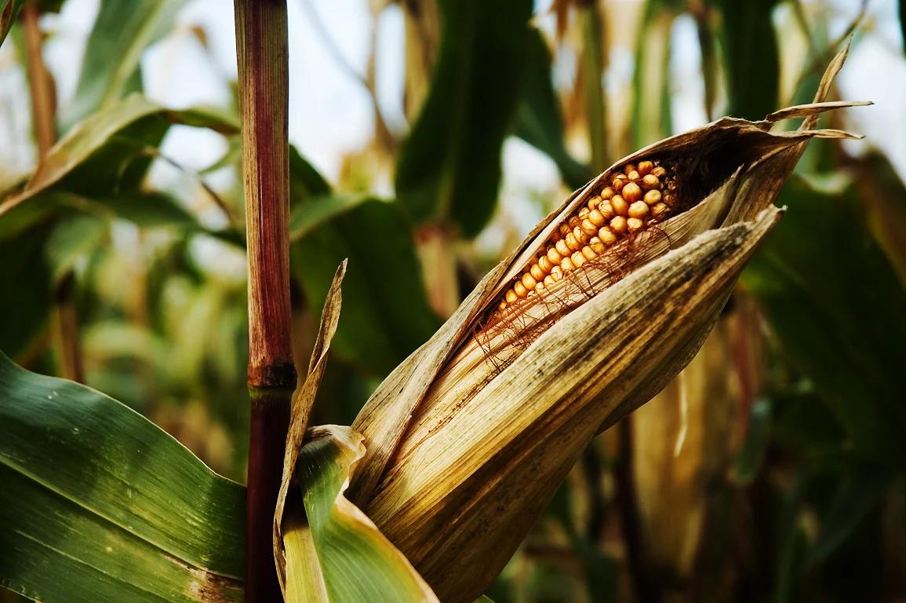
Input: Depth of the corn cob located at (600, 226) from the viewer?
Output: roughly 0.419 m
